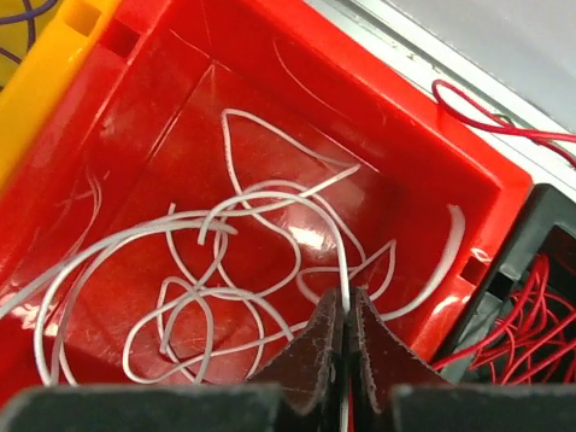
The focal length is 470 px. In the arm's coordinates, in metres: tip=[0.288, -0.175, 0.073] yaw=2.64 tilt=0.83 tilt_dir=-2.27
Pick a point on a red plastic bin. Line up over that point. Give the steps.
Red plastic bin: at (262, 39)
Going straight down, the gripper lands at: (317, 276)
Offset right in the picture ~ -0.024 m
Offset up in the picture ~ 0.079 m
Picture right, in the arm's axes = (cos(yaw), sin(yaw)) = (cos(2.64), sin(2.64)) = (-0.877, 0.481)
Picture up, in the arm's axes = (-sin(yaw), cos(yaw)) = (-0.481, -0.877)
Move = offset right * picture right + offset up * picture up = -0.024 * (-0.877, 0.481) + 0.079 * (-0.481, -0.877) = (-0.017, -0.081) m
Goal = tip + move = (0.288, -0.175) + (-0.017, -0.081) = (0.271, -0.256) m
Distance to move = sqrt((-0.017)**2 + (-0.081)**2) = 0.083 m
Lined up before moving (within 0.02 m)? 0.083 >= 0.02, so no
